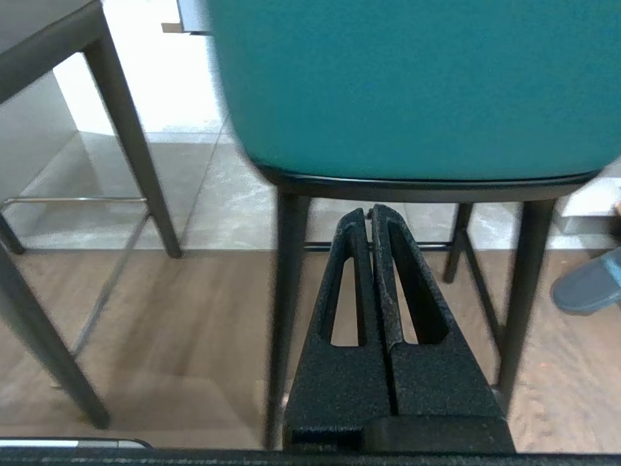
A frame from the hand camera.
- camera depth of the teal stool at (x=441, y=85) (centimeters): 26.4
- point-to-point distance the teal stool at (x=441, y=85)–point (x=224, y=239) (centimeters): 89.4
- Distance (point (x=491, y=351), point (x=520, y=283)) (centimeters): 40.3
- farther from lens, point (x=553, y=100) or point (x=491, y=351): point (x=491, y=351)
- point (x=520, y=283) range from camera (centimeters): 49.3
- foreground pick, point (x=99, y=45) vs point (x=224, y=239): point (x=99, y=45)
